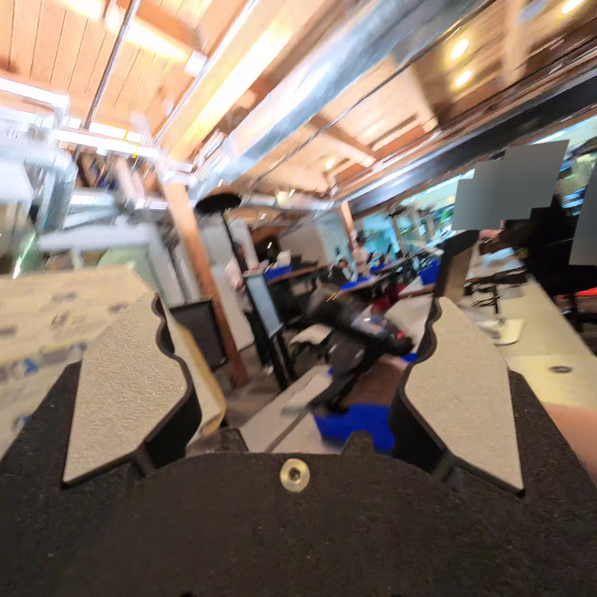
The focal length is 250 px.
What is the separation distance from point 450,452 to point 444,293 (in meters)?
0.854

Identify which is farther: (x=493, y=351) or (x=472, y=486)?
(x=493, y=351)

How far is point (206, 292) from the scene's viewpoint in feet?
10.472

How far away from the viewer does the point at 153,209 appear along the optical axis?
3.096 meters

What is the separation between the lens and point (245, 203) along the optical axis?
14.976ft

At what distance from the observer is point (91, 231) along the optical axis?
11.244 feet

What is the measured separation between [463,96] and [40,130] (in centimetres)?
622.6

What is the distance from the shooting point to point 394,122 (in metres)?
4.932

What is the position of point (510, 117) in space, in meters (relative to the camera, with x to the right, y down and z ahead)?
(3.605, -3.089, 4.308)

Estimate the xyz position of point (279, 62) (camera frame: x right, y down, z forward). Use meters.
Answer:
(-0.222, -2.659, 2.844)

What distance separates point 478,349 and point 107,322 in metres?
0.572

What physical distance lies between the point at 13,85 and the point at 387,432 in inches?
126.21

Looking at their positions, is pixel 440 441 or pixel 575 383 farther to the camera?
pixel 575 383

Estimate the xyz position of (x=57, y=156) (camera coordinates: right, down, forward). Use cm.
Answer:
(-202.8, -119.1, 211.5)

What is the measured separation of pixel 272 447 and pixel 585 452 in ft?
1.678

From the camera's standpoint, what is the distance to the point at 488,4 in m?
2.267

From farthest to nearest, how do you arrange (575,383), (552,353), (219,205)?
(219,205), (552,353), (575,383)

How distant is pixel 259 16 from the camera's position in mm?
1872

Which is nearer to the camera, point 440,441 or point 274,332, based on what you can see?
point 440,441

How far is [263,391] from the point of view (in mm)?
2888

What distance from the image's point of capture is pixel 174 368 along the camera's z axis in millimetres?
76

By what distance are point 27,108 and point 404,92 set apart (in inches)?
185.95

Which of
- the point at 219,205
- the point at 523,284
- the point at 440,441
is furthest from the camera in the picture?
the point at 219,205
